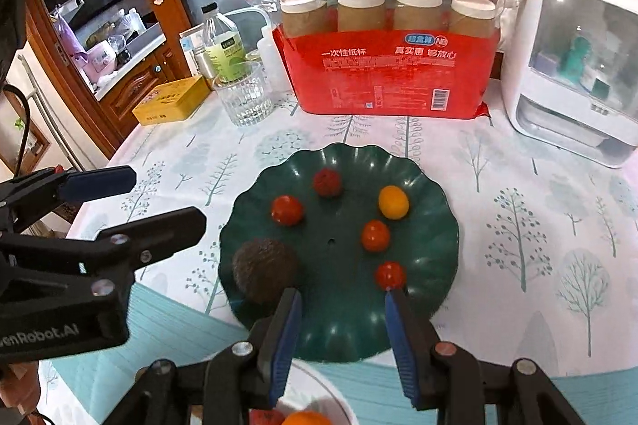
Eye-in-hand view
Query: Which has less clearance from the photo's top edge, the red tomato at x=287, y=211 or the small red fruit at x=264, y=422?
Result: the red tomato
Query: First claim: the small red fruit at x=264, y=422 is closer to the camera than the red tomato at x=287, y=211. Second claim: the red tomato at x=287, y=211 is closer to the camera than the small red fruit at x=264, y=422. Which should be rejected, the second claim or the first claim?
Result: the second claim
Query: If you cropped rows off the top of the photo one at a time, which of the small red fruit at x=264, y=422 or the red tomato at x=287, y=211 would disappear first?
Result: the red tomato
